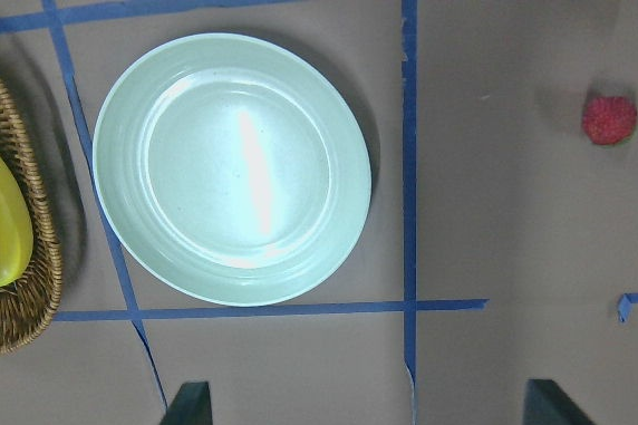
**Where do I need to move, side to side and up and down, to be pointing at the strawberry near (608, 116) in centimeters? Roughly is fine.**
Right: 16 cm, up: 10 cm.

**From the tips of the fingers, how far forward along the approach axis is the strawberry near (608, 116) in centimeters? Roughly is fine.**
20 cm.

